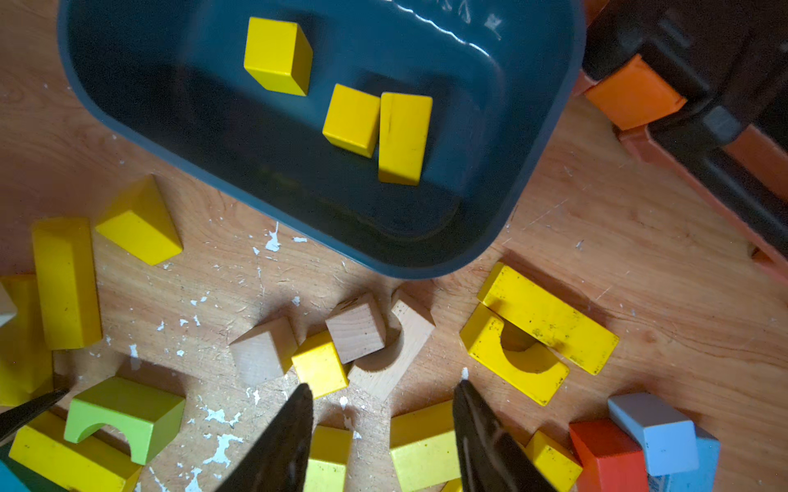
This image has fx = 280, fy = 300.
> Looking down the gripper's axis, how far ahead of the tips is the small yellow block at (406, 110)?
11.1 cm
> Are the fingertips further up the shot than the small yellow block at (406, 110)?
no
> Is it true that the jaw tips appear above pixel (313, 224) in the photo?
no
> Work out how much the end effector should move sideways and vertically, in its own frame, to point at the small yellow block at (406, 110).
1.0 cm right, 8.0 cm up
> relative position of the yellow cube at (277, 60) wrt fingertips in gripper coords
6.8 cm left, 10.4 cm up, 13.2 cm forward
